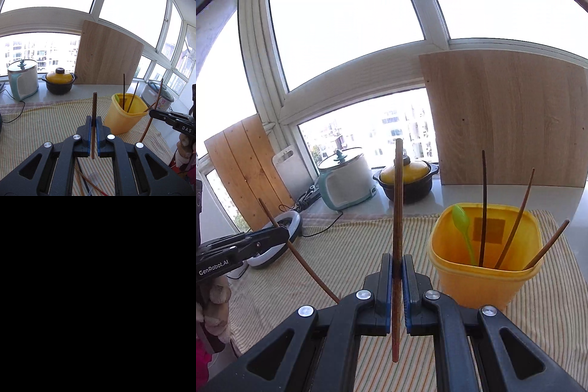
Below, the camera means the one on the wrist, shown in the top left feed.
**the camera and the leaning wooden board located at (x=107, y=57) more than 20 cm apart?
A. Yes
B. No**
A.

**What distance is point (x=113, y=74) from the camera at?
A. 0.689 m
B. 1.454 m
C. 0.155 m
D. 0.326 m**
A.

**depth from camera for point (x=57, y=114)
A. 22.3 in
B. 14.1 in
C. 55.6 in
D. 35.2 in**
B.

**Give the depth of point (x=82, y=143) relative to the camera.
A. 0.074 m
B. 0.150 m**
A.

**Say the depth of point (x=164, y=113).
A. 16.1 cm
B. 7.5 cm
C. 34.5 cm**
A.

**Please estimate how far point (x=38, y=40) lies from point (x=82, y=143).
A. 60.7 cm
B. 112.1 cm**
A.

